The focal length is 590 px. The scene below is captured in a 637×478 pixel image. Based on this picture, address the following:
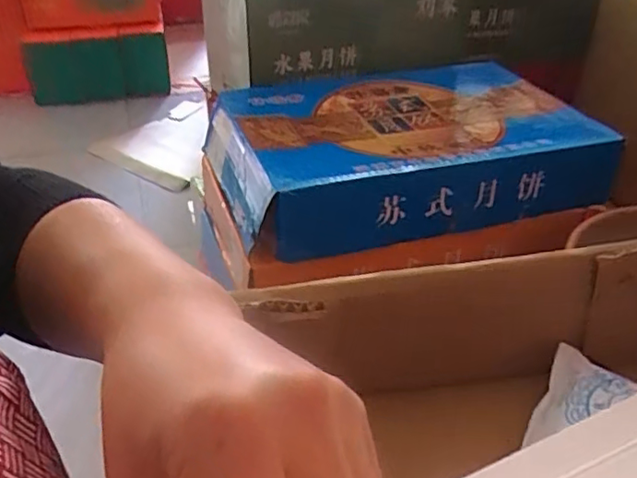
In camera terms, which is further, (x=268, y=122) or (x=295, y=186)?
(x=268, y=122)

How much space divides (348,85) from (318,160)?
299mm

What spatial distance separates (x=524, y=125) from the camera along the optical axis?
0.85 meters

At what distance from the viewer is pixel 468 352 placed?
35.8 centimetres

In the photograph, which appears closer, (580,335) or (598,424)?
(598,424)

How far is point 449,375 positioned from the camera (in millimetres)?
364

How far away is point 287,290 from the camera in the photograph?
32.5 centimetres

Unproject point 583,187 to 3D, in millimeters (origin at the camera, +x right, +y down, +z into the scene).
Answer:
(352, -68, 791)

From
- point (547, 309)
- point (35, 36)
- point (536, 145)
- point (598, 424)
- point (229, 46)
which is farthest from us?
point (35, 36)

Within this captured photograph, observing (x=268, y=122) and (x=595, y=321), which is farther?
(x=268, y=122)

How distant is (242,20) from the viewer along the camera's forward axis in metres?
0.86

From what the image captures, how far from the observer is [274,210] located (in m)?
0.70

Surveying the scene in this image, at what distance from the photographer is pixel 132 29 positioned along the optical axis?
2.25 meters

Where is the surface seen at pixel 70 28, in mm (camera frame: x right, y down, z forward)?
(-867, -737, 2080)

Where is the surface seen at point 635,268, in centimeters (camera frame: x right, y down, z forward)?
(17.7, 1.6, 33.1)

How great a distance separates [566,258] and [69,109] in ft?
8.16

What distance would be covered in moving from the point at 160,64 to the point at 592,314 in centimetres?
211.7

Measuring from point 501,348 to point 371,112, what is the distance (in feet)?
2.03

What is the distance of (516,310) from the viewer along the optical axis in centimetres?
34.4

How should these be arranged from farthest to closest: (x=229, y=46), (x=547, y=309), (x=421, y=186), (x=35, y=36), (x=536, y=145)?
(x=35, y=36) > (x=229, y=46) > (x=536, y=145) > (x=421, y=186) > (x=547, y=309)

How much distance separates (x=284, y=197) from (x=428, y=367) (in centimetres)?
35.3

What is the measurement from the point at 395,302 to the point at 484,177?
0.46 meters

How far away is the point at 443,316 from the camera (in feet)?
1.12
